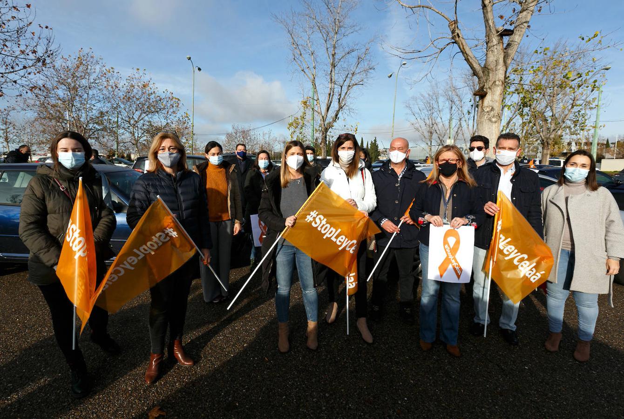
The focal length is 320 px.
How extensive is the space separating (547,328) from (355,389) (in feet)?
8.19

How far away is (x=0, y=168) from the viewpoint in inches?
193

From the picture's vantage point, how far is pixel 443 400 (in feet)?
8.24

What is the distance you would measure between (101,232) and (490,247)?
351 cm

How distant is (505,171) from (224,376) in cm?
342

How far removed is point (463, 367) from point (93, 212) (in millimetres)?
3461

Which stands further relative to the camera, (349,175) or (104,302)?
(349,175)

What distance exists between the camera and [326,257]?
3098mm

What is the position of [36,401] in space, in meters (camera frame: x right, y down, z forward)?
(-2.10, 1.47, 2.46)

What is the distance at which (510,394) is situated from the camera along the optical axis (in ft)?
8.49

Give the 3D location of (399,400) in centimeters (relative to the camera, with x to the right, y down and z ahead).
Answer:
(68, 149, 252)

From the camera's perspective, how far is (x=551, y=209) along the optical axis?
3.18 meters

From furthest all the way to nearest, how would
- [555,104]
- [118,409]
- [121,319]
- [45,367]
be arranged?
[555,104]
[121,319]
[45,367]
[118,409]

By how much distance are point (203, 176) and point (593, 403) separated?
173 inches

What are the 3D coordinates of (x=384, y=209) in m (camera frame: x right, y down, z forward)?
(0.81, 0.00, 3.61)

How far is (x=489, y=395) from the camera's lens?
2.57 metres

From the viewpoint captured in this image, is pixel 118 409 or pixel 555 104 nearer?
pixel 118 409

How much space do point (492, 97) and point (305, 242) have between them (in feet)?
18.6

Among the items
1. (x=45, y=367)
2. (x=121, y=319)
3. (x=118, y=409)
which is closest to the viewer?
(x=118, y=409)

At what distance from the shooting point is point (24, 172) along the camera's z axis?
4883mm

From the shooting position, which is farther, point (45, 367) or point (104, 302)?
point (45, 367)

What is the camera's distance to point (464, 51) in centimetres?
681

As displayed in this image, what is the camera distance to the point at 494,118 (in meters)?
6.47
